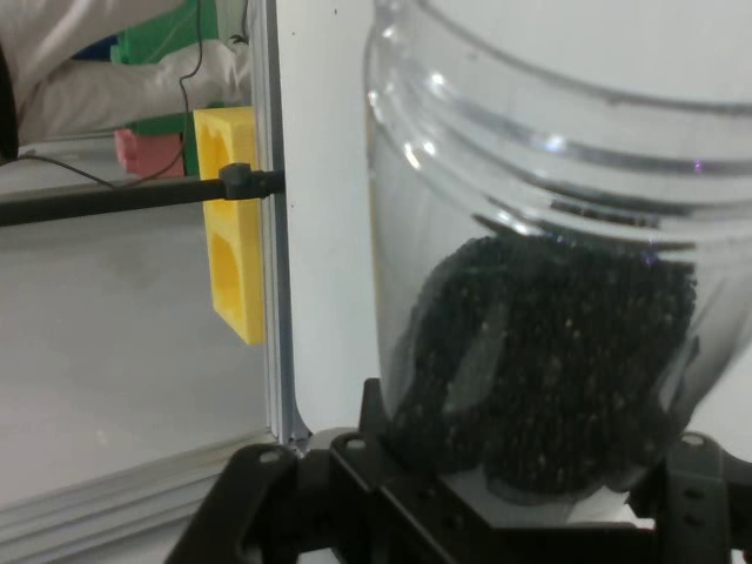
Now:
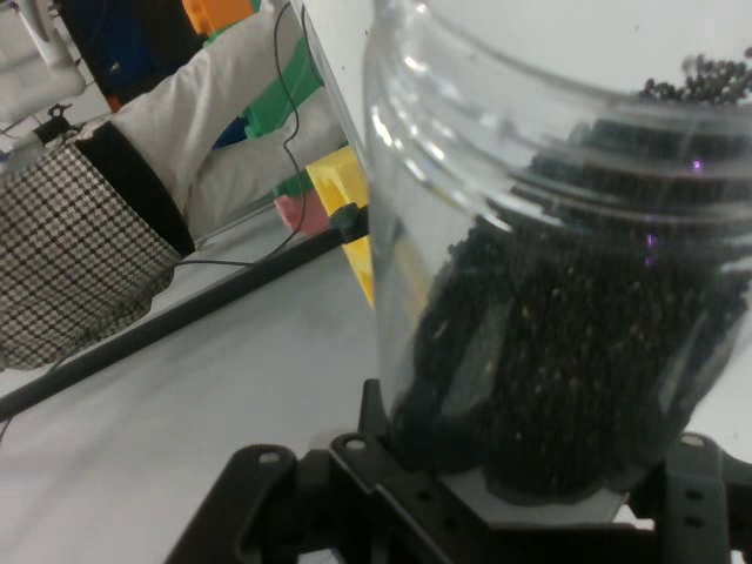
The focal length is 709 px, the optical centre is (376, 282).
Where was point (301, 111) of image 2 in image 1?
[181, 55]
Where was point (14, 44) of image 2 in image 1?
out of view
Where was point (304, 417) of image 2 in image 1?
[90, 360]
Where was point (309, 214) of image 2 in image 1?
[147, 158]
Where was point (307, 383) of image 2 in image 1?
[101, 327]
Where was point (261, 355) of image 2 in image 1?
[56, 284]
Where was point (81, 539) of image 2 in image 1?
out of view
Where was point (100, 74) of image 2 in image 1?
out of view
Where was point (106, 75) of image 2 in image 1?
out of view
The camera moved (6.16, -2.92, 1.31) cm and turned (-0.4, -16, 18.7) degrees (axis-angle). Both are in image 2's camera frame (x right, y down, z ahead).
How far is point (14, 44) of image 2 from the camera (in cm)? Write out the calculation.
Match in image 1: out of view, so can't triangulate
Depth by eye ≈ 325.8 cm
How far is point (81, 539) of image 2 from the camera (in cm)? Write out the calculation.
Match in image 1: out of view, so can't triangulate
Depth by eye ≈ 131.3 cm
